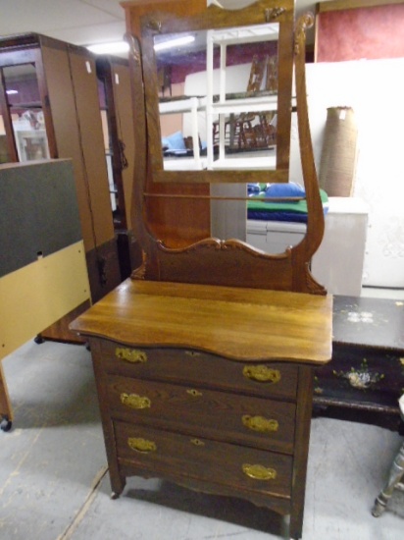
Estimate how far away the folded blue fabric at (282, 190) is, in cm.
191.4
